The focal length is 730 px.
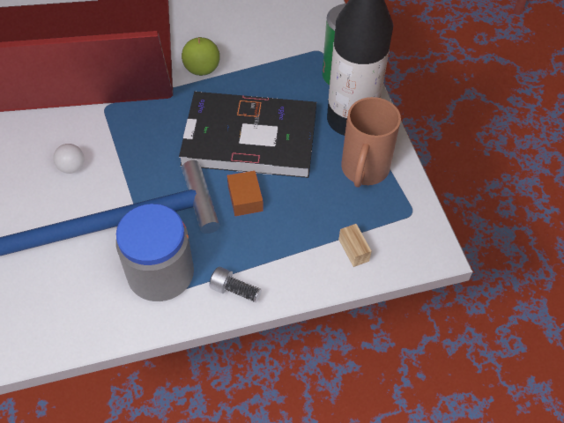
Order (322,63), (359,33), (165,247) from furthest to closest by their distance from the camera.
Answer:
(322,63), (359,33), (165,247)

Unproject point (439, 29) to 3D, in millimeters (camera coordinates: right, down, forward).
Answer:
(496, -573, 2295)

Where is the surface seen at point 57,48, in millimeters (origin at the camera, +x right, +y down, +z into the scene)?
(-285, -207, 926)

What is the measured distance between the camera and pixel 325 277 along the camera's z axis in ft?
3.16

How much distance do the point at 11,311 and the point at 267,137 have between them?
16.61 inches

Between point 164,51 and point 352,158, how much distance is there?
37.7 cm

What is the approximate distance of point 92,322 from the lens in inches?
36.30

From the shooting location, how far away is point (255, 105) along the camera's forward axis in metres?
1.10

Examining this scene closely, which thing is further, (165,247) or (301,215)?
(301,215)

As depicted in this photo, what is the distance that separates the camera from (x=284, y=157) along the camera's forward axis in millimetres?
1042

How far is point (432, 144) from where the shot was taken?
2.03 metres

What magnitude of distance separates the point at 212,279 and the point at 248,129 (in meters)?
0.26

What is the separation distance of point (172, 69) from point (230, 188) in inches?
10.91

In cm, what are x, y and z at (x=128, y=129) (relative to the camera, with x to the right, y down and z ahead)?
(-23.1, -12.3, 109.6)

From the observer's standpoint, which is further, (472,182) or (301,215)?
(472,182)

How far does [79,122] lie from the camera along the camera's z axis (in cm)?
110.6

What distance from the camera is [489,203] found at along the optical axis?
1.93m

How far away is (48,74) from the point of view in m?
1.00

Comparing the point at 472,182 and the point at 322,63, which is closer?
the point at 322,63

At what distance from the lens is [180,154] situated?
3.420 feet

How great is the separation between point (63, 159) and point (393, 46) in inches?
57.51

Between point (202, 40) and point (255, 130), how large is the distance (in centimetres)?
17.7

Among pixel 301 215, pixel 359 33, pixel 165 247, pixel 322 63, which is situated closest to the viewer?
pixel 165 247
